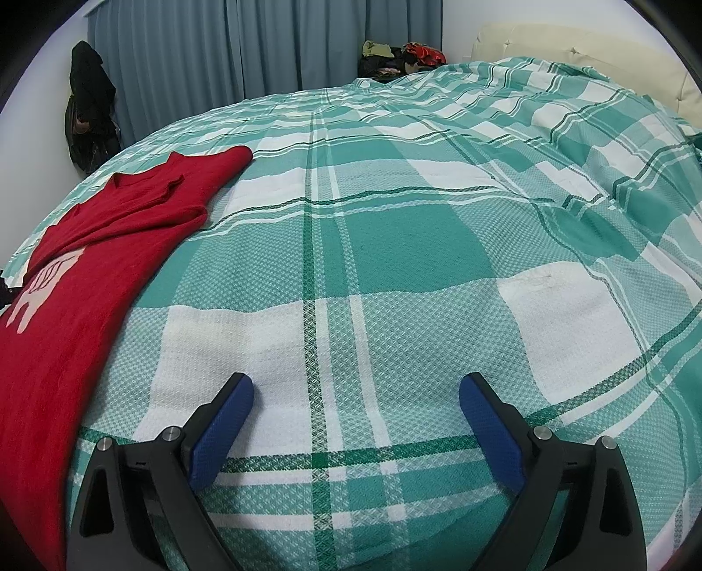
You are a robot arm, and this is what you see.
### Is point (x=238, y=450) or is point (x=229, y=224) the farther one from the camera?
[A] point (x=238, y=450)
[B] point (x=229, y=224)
[B] point (x=229, y=224)

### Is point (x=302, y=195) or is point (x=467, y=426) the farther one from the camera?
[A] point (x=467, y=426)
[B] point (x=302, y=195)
[B] point (x=302, y=195)

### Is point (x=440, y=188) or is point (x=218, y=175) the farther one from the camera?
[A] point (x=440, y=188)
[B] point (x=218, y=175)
[B] point (x=218, y=175)

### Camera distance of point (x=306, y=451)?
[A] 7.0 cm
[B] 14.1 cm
[A] 7.0 cm

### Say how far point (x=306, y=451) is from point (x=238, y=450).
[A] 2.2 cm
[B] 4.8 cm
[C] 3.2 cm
[A] 2.2 cm

